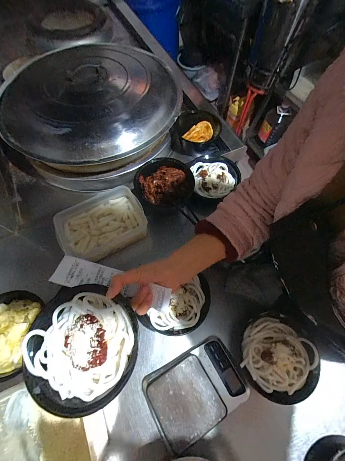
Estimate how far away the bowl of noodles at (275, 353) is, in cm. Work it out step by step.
Edge pixels: (279, 315), (279, 404)
Actual size ≈ 19.8 cm
Size in the image = 404 - 315 = 89 px
Focal length ≈ 210 px
Depth = focal length × actual size / size in the image = 210 × 19.8 / 89 = 46.7 cm
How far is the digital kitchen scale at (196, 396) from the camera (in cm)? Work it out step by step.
Edge pixels: (154, 422), (237, 370)
Actual size ≈ 20.9 cm
Size in the image = √((237 - 154)² + (422 - 370)²) = 98 px
Depth = focal length × actual size / size in the image = 210 × 20.9 / 98 = 44.8 cm
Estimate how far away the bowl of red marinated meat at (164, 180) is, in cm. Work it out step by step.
Edge pixels: (133, 183), (194, 183)
Actual size ≈ 18.3 cm
Size in the image = 194 - 133 = 61 px
Depth = focal length × actual size / size in the image = 210 × 18.3 / 61 = 63.0 cm
